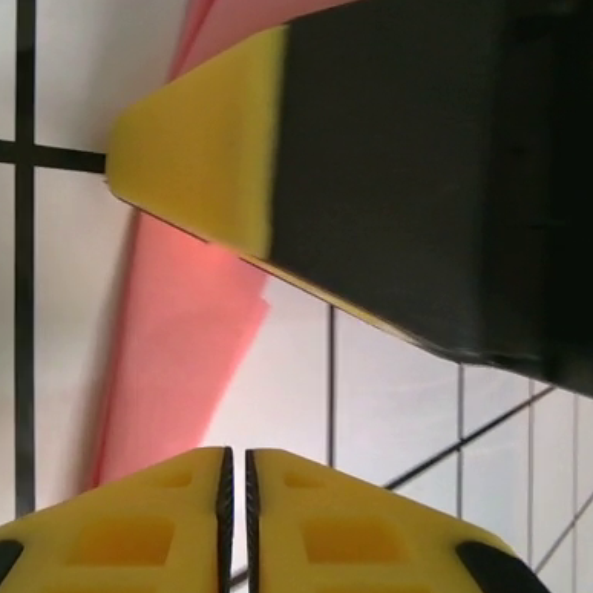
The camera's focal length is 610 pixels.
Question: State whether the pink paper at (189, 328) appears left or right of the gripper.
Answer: Left.

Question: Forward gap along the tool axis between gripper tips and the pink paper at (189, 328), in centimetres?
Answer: 4.8 centimetres.

